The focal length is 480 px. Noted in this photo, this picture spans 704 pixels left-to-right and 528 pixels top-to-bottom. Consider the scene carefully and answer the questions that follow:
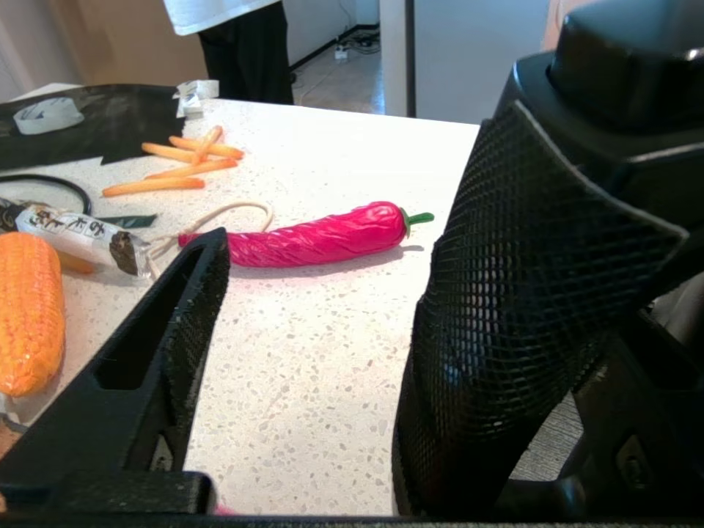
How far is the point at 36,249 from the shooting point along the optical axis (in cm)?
30.6

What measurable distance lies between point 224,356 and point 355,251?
0.104 meters

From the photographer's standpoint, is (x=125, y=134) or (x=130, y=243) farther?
(x=125, y=134)

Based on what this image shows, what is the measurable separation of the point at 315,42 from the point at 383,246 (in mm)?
2345

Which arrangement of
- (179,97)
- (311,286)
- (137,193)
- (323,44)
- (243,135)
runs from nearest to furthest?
1. (311,286)
2. (137,193)
3. (243,135)
4. (179,97)
5. (323,44)

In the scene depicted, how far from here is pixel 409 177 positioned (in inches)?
15.90

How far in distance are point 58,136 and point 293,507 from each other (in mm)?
513

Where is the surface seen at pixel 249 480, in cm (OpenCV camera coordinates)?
(-4.7, 9.9, 21.5)

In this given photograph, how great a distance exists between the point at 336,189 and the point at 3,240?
0.242 meters

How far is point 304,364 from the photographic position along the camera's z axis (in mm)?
258

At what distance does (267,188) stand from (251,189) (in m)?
0.014

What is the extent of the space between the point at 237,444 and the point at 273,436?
0.058 feet

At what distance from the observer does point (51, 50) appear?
5.071ft

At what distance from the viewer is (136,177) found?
0.448 m

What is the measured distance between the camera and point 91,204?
41.3cm

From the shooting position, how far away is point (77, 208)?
16.08 inches

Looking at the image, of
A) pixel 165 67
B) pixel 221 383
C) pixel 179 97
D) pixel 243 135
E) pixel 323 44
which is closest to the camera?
pixel 221 383

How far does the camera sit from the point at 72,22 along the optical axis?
156.1 centimetres

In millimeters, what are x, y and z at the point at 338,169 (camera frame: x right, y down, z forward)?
(-13, -85, 428)

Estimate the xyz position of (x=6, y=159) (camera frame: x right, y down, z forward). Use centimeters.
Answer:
(-36.7, -11.1, 49.5)

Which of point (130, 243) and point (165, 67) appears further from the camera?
point (165, 67)

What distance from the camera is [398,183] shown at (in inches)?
15.71

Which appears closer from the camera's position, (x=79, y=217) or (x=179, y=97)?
(x=79, y=217)
